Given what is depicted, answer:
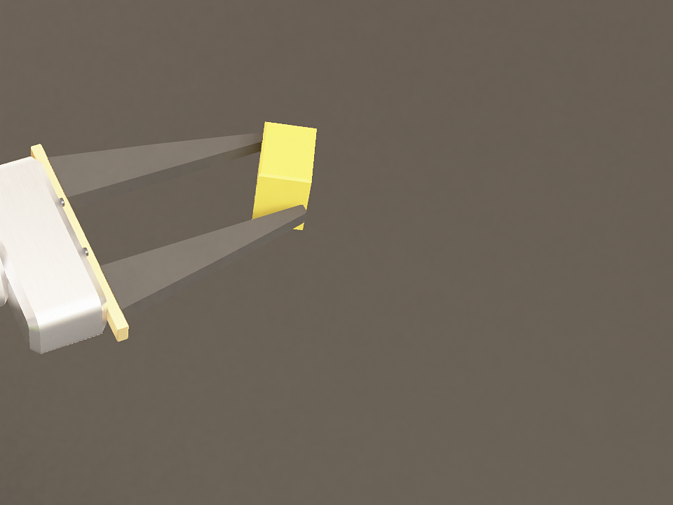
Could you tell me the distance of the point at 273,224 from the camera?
855 mm

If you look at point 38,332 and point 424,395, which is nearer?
point 38,332

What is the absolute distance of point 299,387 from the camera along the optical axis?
2.19 meters

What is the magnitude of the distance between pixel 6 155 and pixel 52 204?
1.69 meters

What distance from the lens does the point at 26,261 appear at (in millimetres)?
807

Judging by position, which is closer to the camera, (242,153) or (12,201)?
(12,201)

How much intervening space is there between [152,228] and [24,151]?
0.860 ft

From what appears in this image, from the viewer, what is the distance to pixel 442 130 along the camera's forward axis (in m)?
2.55

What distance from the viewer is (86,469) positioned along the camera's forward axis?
6.825 feet

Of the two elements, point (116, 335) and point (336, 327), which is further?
point (336, 327)

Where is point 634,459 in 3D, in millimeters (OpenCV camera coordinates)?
(394, 274, 2124)

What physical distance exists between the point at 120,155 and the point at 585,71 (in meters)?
1.89

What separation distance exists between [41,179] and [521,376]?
4.760 feet

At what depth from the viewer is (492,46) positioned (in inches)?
106.27

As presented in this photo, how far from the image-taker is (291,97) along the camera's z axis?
8.501 ft

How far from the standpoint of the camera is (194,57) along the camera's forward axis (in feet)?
8.69

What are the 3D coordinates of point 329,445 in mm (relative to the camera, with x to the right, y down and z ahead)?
(-10, 255, 2121)
